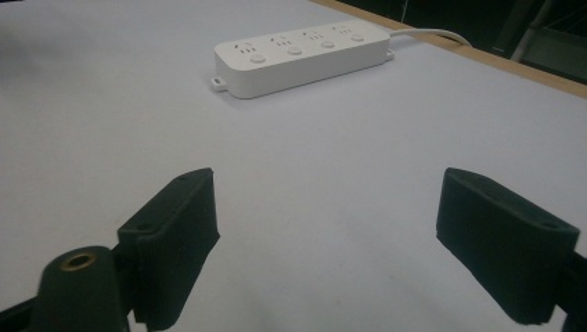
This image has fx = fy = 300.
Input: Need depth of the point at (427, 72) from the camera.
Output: About 14 inches.
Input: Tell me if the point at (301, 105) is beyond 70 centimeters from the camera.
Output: No.
